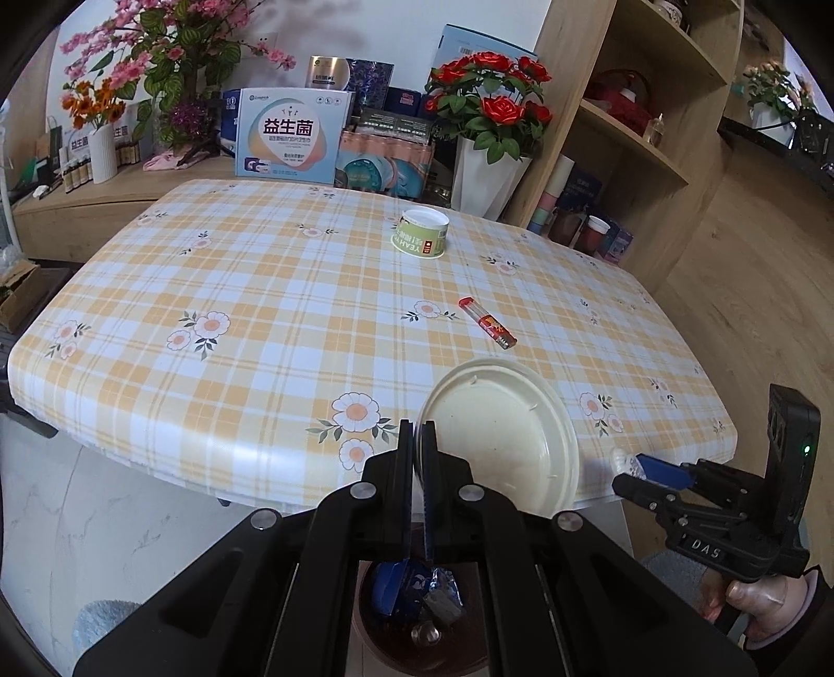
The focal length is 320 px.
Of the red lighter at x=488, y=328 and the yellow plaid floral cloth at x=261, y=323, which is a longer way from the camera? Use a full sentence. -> Between the red lighter at x=488, y=328 and the yellow plaid floral cloth at x=261, y=323, the object deeper in the scene is the red lighter.
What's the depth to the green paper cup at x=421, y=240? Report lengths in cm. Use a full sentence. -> Looking through the camera, the green paper cup at x=421, y=240 is about 44.5 centimetres away.
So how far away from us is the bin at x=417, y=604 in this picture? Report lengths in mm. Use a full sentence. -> From the lens, the bin at x=417, y=604 is about 455 millimetres away.
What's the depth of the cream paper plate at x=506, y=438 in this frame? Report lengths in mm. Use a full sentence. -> The cream paper plate at x=506, y=438 has a depth from the camera of 147 millimetres.
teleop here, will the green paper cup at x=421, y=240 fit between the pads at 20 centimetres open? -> yes
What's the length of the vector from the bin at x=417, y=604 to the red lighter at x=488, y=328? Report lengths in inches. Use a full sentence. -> The segment joining the bin at x=417, y=604 and the red lighter at x=488, y=328 has a length of 20.3 inches.
